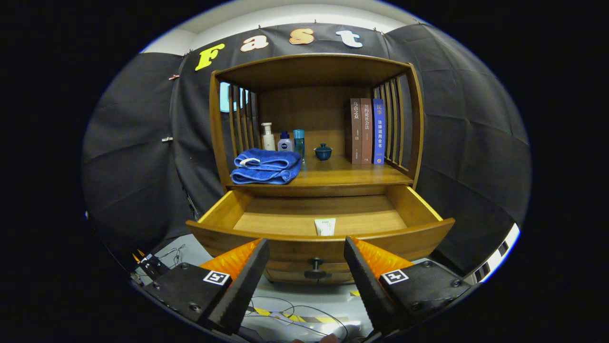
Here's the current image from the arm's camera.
Given the pulled-out drawer @ 318,238 and the point at 313,223, the farther one from the lens is the point at 313,223.
Seen from the camera, the point at 364,212 lies at a depth of 436 millimetres.
The range from the camera to the point at 293,220 is 428 millimetres.
The depth gap between the point at 246,259 and the farther point at 244,232 is 123 millimetres.
The distance from the point at 313,223 to the pulled-out drawer @ 318,238 is 212 millimetres.
Along the camera's viewing axis, the point at 242,168 is 398 millimetres out.
The point at 321,159 is at a depth of 601 millimetres.
